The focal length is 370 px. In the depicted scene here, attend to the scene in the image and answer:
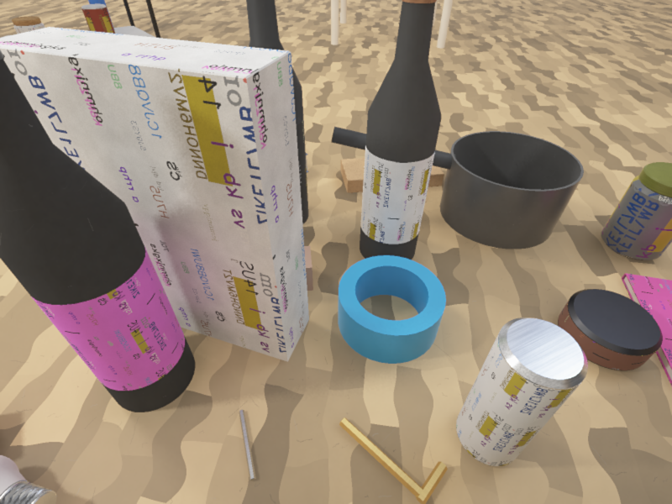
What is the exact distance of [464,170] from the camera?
48.3 centimetres

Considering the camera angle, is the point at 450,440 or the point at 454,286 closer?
the point at 450,440

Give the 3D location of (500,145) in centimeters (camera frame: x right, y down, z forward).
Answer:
(25.7, -16.6, 58.2)

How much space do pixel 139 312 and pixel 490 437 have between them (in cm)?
27.6

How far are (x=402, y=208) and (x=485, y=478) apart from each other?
26.5cm

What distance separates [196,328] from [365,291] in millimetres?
191

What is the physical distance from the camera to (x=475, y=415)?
28.2 centimetres

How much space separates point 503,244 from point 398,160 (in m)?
0.22

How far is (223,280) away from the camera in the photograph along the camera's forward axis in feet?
1.06

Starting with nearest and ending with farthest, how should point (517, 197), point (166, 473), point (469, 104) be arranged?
point (166, 473), point (517, 197), point (469, 104)

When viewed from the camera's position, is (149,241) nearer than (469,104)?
Yes

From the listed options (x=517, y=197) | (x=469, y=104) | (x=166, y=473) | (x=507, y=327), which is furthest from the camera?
(x=469, y=104)

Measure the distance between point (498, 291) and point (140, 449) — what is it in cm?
40.6

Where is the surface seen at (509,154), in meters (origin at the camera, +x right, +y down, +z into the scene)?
(0.274, -0.154, 0.586)

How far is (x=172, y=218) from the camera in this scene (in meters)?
0.29

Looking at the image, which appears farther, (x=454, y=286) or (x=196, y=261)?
(x=454, y=286)

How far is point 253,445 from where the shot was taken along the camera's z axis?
0.32 m

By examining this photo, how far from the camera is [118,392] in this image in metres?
0.32

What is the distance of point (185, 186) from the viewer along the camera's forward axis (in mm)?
264

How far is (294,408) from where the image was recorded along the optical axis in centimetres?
34.2

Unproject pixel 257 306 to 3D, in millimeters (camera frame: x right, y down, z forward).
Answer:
(-70, 48, 331)

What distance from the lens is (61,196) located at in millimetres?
212

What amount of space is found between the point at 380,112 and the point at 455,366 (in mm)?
264
